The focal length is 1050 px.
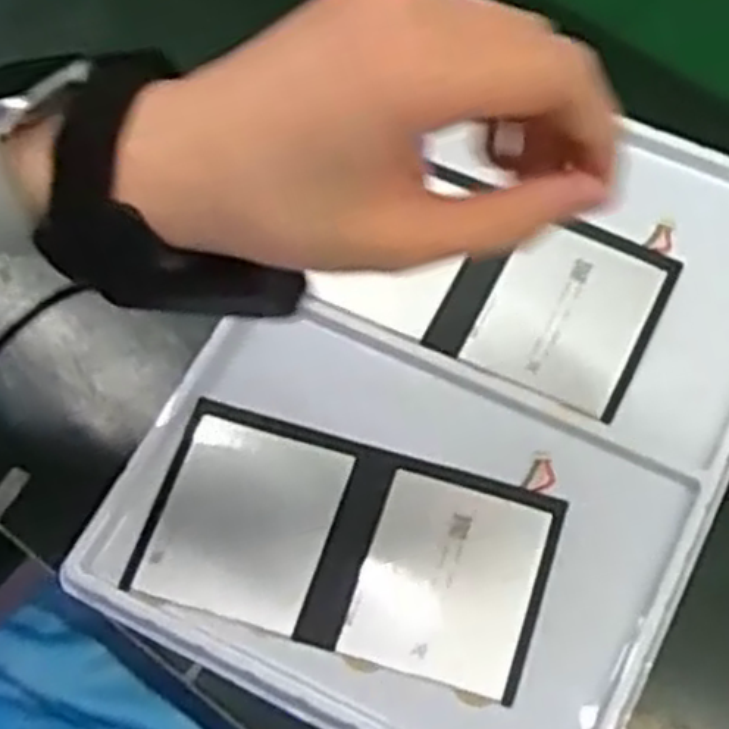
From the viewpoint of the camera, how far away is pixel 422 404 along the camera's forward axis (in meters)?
0.481

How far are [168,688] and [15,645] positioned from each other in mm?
89

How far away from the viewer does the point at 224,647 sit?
0.442 meters

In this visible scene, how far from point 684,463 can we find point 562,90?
22.1 centimetres

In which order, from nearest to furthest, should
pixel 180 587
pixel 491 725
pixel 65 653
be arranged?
pixel 491 725
pixel 180 587
pixel 65 653

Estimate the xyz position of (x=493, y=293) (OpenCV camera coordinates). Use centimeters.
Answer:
(6.2, -3.3, 49.6)

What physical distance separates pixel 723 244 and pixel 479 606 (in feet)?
0.692

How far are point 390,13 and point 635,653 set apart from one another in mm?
275

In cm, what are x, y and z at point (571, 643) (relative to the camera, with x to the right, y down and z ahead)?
(8.7, 11.7, 43.0)

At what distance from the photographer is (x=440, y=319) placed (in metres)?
0.495

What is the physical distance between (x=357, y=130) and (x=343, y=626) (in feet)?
0.765

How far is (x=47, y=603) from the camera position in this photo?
0.594 meters

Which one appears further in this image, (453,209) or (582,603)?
(582,603)

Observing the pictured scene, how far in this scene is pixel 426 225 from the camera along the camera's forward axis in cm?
30.2

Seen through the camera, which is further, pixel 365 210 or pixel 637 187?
pixel 637 187

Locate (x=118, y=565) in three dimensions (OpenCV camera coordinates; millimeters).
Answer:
(-104, 87, 465)

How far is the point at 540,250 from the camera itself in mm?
499

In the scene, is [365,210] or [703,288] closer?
[365,210]

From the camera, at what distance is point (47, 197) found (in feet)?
1.035

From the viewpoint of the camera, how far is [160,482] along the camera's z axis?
1.579 ft

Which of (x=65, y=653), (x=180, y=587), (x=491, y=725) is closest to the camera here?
(x=491, y=725)

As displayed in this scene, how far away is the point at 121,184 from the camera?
30.9cm

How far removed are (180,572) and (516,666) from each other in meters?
0.151
